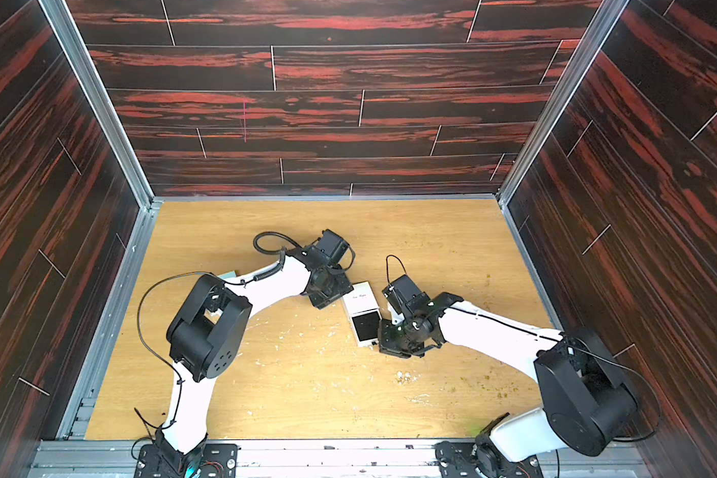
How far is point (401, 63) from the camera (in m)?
0.888
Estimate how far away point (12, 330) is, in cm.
71.3
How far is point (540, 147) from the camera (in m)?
1.068
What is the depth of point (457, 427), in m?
0.803
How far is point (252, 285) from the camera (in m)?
0.574
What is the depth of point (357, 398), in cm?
84.0
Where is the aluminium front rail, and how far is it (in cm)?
(344, 473), 74.9 cm
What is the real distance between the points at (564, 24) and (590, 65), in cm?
12.9
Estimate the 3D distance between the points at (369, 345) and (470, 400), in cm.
24.8
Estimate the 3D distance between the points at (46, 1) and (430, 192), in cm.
111.2
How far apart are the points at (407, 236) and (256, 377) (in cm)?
59.6
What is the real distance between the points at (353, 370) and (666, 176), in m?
0.725
